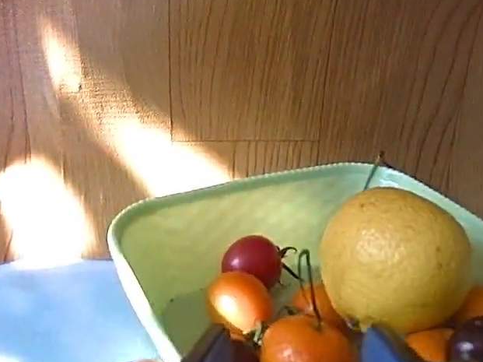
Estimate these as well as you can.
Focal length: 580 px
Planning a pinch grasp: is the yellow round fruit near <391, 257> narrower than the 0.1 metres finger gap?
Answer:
Yes.
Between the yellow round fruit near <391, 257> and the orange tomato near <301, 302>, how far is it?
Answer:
0.057 metres.
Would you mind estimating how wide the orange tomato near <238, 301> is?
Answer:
0.028 metres.
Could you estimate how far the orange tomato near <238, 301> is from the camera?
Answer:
0.257 metres.
